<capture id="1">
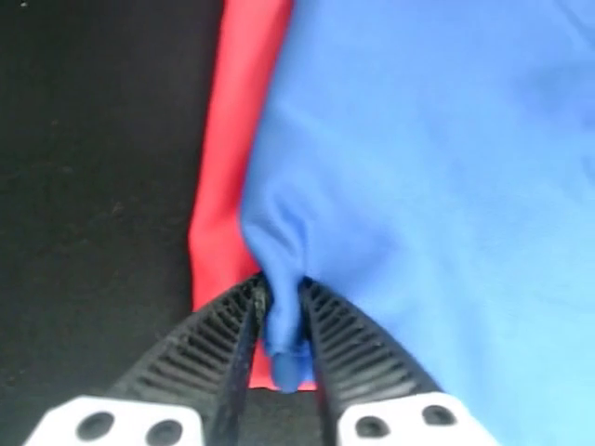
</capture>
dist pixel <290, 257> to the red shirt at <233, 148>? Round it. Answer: 4 centimeters.
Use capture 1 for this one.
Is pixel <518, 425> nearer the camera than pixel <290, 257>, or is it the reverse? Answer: Pixel <290, 257>.
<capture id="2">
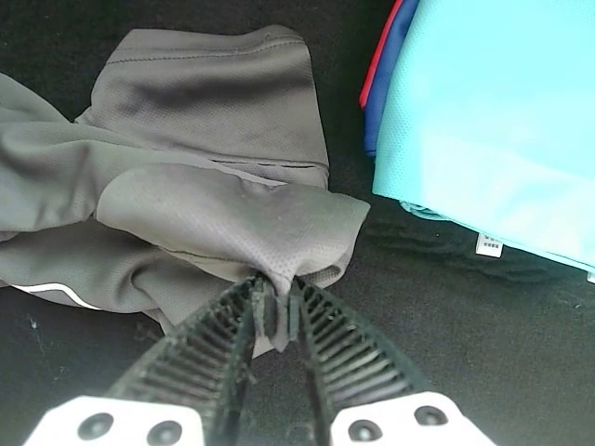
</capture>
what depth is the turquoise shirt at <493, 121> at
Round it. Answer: 19 centimeters.
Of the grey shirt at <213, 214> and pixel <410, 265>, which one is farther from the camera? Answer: Pixel <410, 265>.
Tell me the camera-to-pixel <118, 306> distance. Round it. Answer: 20 centimeters.
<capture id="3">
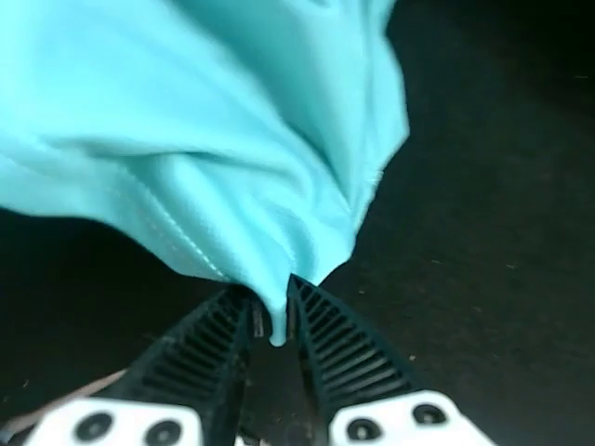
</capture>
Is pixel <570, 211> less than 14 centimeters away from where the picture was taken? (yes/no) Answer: No.
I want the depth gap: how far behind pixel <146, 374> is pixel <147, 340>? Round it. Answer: 11 centimeters.
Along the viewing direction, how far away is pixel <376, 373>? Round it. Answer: 9 centimeters.
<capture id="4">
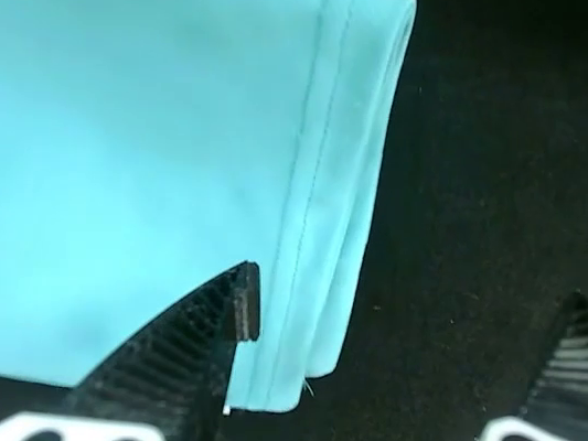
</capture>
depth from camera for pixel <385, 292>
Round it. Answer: 19 centimeters.
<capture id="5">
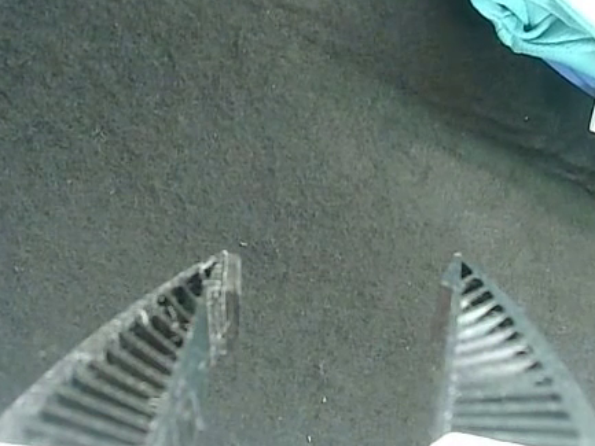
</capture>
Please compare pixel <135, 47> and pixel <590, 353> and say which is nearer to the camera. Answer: Pixel <135, 47>.
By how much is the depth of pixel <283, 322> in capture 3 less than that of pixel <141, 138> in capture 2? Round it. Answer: 10 centimeters.
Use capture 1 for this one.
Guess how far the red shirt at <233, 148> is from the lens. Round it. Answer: 15 centimeters.
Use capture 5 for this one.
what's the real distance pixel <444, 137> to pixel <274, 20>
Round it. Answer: 8 centimeters.
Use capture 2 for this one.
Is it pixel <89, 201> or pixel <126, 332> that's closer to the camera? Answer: Pixel <89, 201>.
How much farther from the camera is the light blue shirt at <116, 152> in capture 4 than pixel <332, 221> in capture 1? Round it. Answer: 3 centimeters.
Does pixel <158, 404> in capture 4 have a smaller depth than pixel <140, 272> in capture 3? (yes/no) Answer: Yes.
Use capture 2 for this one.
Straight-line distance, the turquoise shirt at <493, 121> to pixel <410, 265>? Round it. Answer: 10 centimeters.
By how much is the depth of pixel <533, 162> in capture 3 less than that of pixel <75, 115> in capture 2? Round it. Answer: 4 centimeters.
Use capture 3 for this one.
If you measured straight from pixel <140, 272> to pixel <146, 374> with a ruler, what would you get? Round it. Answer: 11 centimeters.
